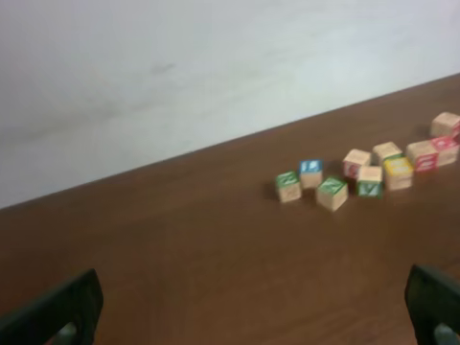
Operator: How far would the fingers have to move in a straight line to touch the neighbour cube at pixel <333, 191>?
Robot: 33.9 cm.
Operator: How far would the fingers have to move in a straight line to touch the blue-faced cube at pixel <310, 167>?
Robot: 37.7 cm.
